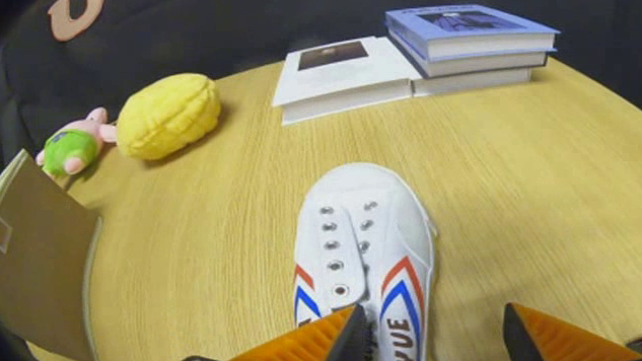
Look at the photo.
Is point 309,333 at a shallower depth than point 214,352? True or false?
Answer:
true
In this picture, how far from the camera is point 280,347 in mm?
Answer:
That's 103 mm.
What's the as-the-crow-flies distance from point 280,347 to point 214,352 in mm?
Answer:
Approximately 104 mm.
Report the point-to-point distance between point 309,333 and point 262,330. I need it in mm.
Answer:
Roughly 79 mm in a straight line.
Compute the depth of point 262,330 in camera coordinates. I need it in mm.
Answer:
Somewhere near 173 mm.
